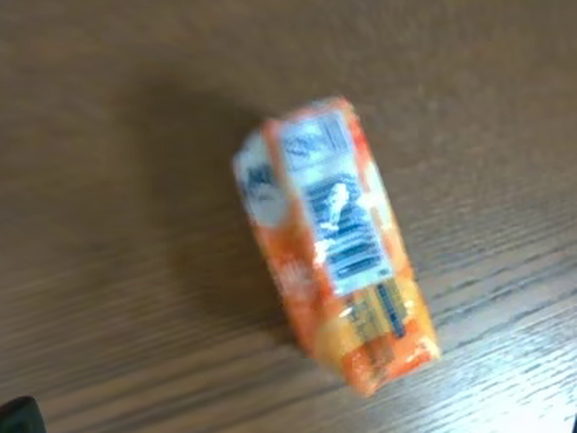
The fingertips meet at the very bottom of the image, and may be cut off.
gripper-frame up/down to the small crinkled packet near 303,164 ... Up by 30 mm
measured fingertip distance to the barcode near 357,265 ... 47 mm
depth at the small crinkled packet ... 131 mm
